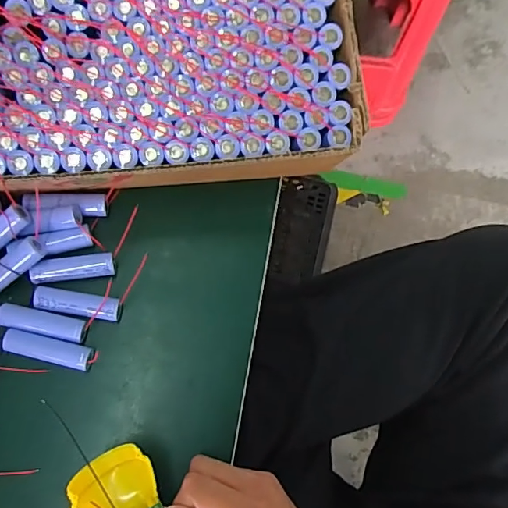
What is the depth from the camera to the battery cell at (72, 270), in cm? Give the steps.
Opposite edges: (28, 273), (114, 264)
Physical size across the view ≈ 6.9 cm
Size in the image = √((114 − 28)² + (273 − 264)²) = 86 px
Focal length ≈ 470 px
Depth = focal length × physical size / size in the image = 470 × 6.9 / 86 = 37.7 cm
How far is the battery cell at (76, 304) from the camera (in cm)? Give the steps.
Opposite edges: (33, 296), (121, 312)
Physical size across the view ≈ 7.1 cm
Size in the image = √((121 − 33)² + (312 − 296)²) = 89 px
Depth = focal length × physical size / size in the image = 470 × 7.1 / 89 = 37.5 cm
